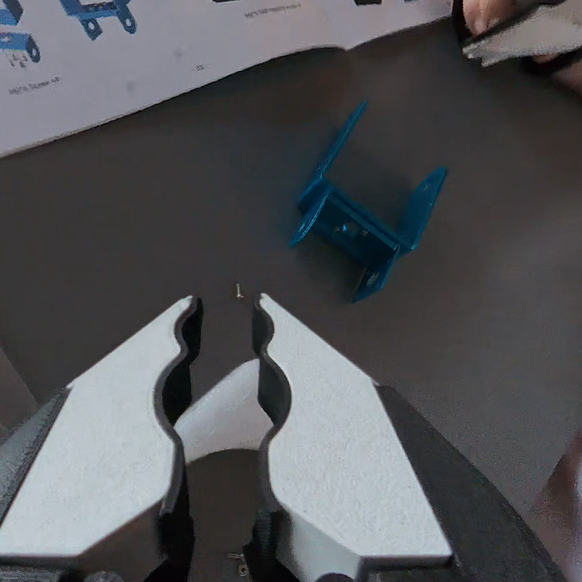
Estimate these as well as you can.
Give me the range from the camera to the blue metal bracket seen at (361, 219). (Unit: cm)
Depth: 21.4 centimeters.
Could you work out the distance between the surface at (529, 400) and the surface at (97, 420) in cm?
Approximately 24.6 centimeters.
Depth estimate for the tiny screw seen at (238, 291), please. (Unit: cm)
About 19.8 centimeters.
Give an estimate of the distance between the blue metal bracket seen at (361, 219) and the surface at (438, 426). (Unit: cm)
I'd say 10.7 centimeters.
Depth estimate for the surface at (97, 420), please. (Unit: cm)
The camera is 8.0 centimeters from the surface at (97, 420).
